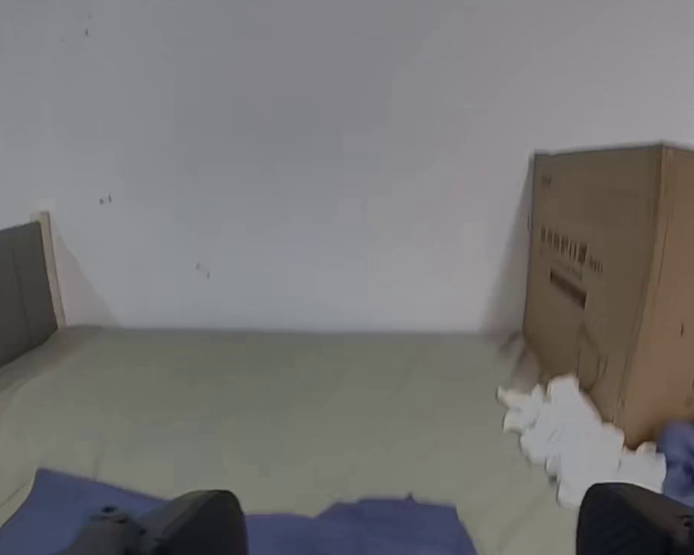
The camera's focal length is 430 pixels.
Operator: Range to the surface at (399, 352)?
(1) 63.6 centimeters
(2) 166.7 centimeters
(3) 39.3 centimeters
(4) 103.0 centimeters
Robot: (4) 103.0 centimeters
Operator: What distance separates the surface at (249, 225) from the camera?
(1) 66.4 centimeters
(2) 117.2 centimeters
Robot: (2) 117.2 centimeters
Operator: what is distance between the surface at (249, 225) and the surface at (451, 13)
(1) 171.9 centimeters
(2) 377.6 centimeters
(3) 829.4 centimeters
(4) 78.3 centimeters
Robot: (4) 78.3 centimeters
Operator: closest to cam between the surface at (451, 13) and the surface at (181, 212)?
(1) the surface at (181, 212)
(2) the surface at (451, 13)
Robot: (2) the surface at (451, 13)
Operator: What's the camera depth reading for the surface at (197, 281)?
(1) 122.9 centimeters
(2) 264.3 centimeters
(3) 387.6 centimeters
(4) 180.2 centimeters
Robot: (1) 122.9 centimeters
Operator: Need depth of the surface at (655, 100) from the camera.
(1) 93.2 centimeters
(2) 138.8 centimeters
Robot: (1) 93.2 centimeters
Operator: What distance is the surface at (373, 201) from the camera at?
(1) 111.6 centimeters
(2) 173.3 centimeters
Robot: (1) 111.6 centimeters
